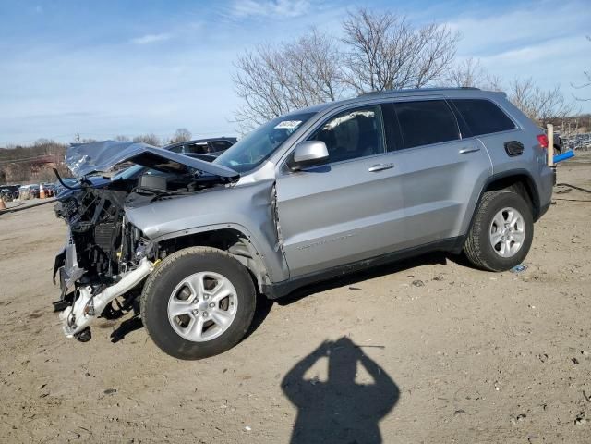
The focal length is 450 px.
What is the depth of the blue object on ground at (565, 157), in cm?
697.3
